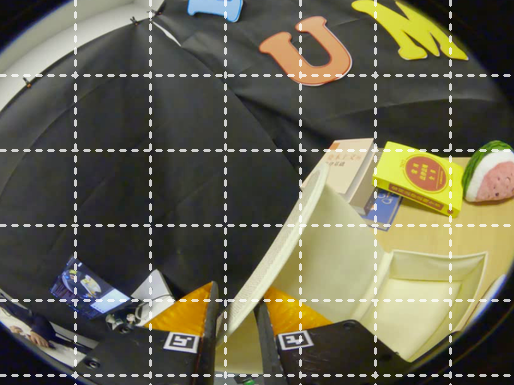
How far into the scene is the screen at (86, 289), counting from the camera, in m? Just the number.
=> 0.413
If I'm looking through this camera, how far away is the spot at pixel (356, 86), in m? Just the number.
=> 0.546
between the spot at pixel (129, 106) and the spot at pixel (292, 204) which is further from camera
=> spot at pixel (292, 204)
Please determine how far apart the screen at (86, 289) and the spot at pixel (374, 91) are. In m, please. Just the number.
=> 1.322
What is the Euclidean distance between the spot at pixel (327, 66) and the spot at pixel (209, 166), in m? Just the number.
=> 0.693
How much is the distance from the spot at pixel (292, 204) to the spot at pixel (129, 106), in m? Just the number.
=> 0.968
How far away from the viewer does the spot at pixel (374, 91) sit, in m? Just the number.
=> 0.514
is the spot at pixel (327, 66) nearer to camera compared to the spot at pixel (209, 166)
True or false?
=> true
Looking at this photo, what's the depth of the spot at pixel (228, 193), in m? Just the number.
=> 0.889
